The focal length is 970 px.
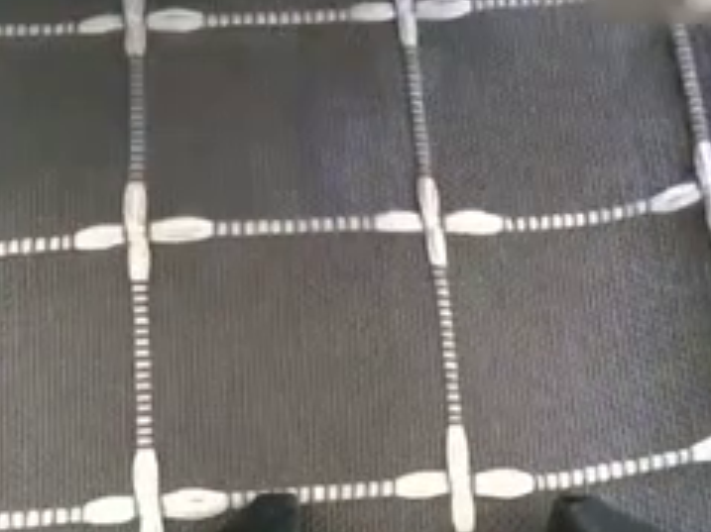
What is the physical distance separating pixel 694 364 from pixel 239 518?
0.057m

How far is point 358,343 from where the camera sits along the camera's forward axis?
11.2 cm

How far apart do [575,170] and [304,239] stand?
0.035 m

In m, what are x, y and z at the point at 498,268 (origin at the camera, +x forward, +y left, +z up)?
(0.118, -0.017, -0.001)

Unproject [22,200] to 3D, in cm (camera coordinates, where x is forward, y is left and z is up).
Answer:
(11.8, 4.1, 0.8)

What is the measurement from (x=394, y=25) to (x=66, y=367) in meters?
0.061

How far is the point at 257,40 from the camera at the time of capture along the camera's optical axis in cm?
12.8

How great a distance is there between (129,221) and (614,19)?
0.069m

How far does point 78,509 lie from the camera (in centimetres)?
10.4

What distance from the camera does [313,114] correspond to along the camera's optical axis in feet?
0.407

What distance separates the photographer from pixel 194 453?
10.7 centimetres

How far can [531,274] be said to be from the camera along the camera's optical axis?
0.387 ft

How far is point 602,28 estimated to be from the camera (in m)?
0.132

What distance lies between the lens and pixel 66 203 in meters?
0.118

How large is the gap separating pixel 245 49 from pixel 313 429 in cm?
5.1

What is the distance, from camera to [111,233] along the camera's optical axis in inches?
4.59

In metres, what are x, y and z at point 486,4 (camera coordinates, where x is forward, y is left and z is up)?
(0.132, -0.017, 0.034)

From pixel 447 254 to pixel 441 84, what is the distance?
2.3 centimetres
